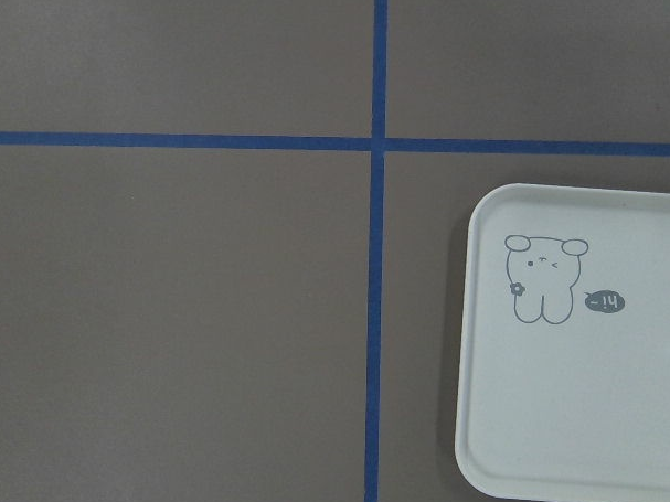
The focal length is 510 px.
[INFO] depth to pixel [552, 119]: 0.381 m
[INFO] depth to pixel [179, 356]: 0.377 m
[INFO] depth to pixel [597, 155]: 0.380 m
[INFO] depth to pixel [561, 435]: 0.369 m
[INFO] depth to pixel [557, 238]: 0.375 m
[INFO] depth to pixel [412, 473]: 0.372 m
